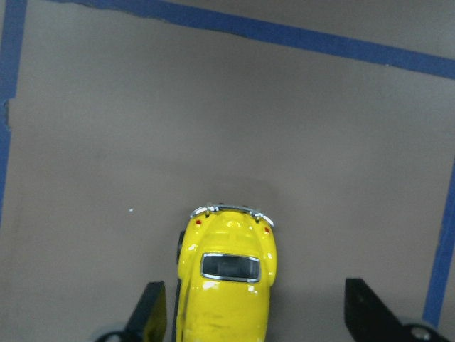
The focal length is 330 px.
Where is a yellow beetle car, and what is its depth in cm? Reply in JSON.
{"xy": [226, 253], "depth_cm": 14.8}
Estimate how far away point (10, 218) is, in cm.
16.6
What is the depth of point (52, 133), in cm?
16.5
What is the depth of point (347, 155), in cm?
17.3
